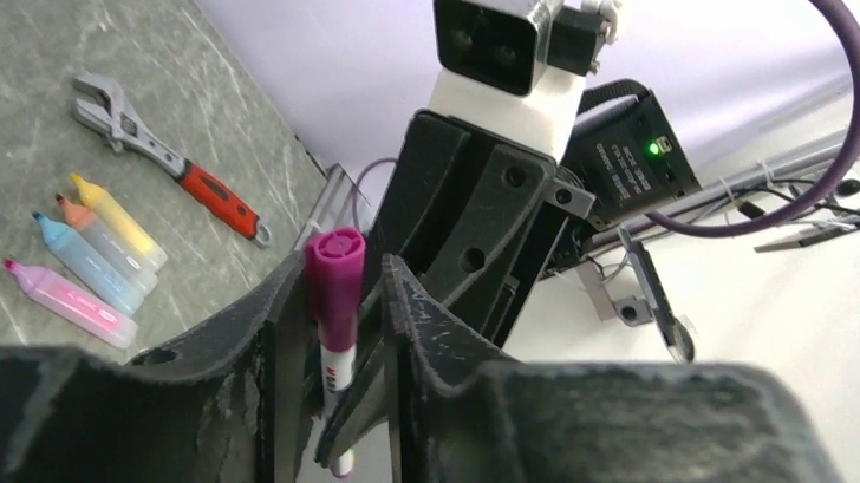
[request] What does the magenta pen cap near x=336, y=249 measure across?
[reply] Close to 0.013 meters.
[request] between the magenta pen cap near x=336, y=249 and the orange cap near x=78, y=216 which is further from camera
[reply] Looks like the orange cap.
